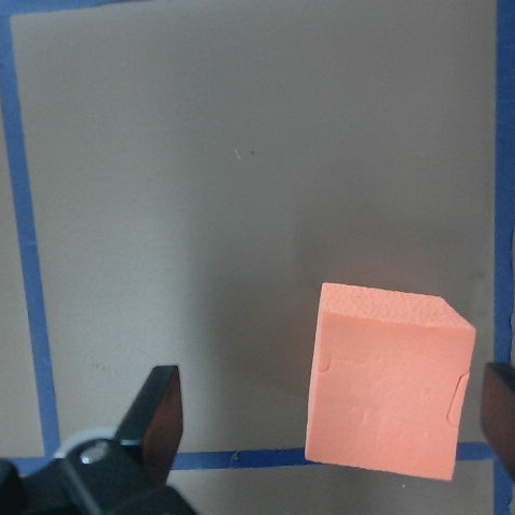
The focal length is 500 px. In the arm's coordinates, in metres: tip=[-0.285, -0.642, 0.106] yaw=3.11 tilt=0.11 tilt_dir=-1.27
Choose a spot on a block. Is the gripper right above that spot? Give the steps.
Block: pixel (391, 362)
Where the gripper would land: (329, 343)
Offset right in the picture ≈ 0.023 m
Offset up in the picture ≈ -0.007 m
Picture right, in the arm's axes = (cos(yaw), sin(yaw)) = (cos(3.11), sin(3.11)) = (-1.000, 0.032)
Picture up, in the arm's axes = (-sin(yaw), cos(yaw)) = (-0.032, -1.000)
Move = offset right × picture right + offset up × picture up = 0.023 × (-1.000, 0.032) + (-0.007) × (-0.032, -1.000) = (-0.023, 0.008) m
Goal = tip + move = (-0.285, -0.642) + (-0.023, 0.008) = (-0.308, -0.634) m
Length of the move = √((-0.023)² + 0.008²) = 0.024 m
Lined up (within 0.02 m)? 0.024 ≥ 0.02, so no
